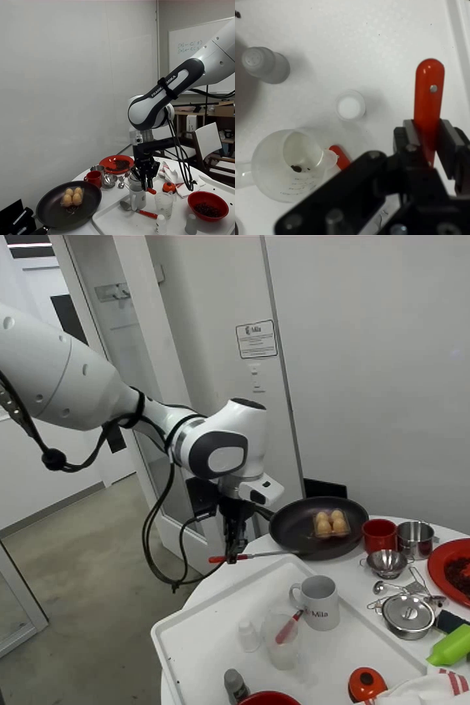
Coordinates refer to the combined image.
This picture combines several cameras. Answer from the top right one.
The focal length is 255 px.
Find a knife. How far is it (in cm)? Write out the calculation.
Position in the image: (429, 99)
Edges: (414, 110), (440, 112)
Apparent size = sqrt((440 - 414)**2 + (112 - 110)**2) = 26 px
Actual size ~ 1.7 cm
Depth = focal length * actual size / apparent size = 255 * 1.7 / 26 = 16.7 cm
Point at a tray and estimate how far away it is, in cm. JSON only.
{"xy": [371, 37], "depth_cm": 37.2}
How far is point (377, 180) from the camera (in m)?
0.112
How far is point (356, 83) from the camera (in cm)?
37.3
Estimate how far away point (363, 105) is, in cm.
31.3
